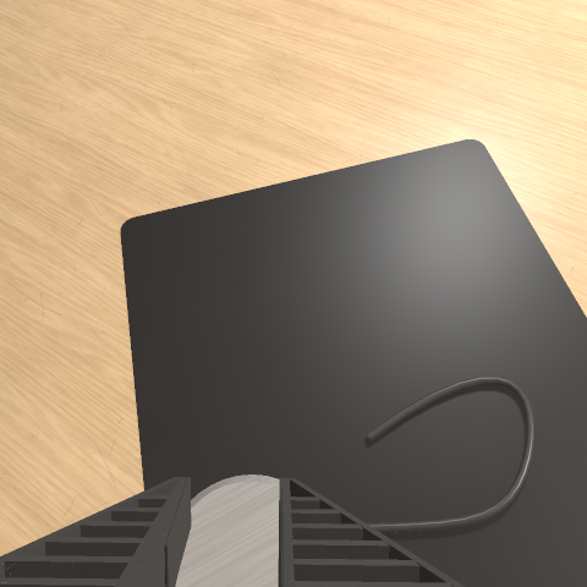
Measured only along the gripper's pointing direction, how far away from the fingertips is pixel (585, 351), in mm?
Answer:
253 millimeters
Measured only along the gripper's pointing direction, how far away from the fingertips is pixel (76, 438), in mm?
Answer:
247 millimeters
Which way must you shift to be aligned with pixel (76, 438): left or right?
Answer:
left
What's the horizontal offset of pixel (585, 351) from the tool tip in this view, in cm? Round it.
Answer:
right: 20 centimeters
